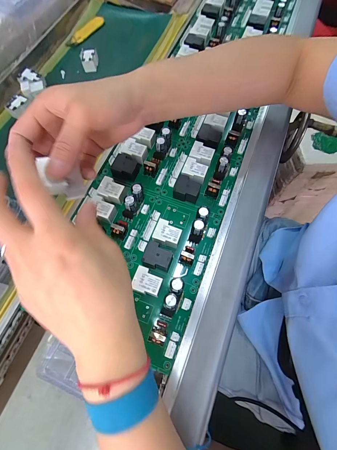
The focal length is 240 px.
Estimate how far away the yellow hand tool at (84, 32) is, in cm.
45.3
